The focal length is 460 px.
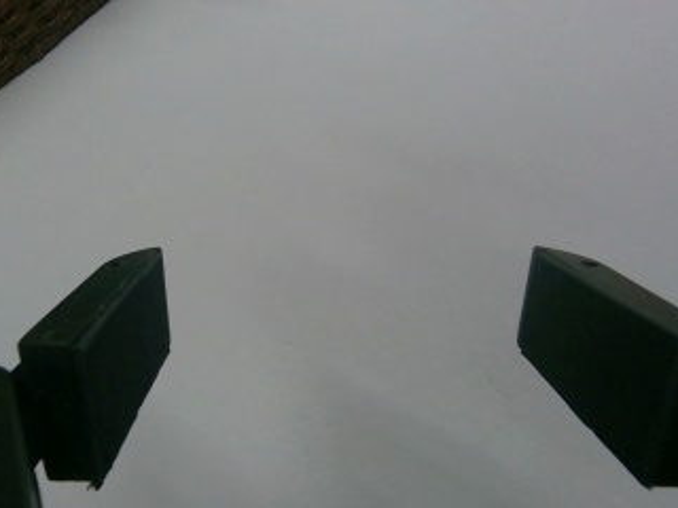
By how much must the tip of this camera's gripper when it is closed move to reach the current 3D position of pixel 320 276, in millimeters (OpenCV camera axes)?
(-8, 4, 94)

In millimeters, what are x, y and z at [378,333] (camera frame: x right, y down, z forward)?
(16, 32, 190)

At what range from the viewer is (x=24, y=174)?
0.893 feet

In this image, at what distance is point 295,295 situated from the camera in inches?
8.04

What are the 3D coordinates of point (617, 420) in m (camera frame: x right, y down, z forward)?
(0.045, 0.027, 0.079)

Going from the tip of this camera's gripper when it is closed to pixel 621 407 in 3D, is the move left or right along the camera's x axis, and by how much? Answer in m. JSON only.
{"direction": "right", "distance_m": 0.046}

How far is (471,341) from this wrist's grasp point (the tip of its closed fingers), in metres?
0.09

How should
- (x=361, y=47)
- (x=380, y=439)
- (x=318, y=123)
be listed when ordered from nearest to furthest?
(x=380, y=439) < (x=318, y=123) < (x=361, y=47)

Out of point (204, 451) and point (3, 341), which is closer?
point (204, 451)

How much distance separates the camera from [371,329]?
19.2 centimetres

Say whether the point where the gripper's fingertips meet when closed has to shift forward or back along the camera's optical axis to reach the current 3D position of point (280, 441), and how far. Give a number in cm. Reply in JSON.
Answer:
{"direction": "forward", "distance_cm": 6.1}

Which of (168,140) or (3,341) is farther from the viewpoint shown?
(168,140)

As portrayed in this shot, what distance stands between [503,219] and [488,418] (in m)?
0.09

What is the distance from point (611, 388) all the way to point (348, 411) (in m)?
0.11

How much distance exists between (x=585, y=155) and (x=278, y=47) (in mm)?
191

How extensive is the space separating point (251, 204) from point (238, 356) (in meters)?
0.08

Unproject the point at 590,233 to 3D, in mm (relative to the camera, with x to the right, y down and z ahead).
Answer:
(104, -8, 200)

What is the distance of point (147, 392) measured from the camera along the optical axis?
3.36 inches

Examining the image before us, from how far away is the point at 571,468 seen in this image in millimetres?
159

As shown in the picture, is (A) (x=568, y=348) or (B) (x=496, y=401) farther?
(B) (x=496, y=401)

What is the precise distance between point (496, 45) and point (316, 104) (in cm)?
10.5

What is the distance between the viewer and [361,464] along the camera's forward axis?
0.547ft

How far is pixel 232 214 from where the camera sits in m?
0.23

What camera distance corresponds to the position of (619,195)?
20.7 centimetres

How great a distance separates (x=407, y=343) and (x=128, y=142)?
0.675ft

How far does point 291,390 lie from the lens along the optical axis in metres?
0.18

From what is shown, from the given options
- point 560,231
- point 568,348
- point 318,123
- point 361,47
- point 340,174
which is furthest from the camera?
point 361,47
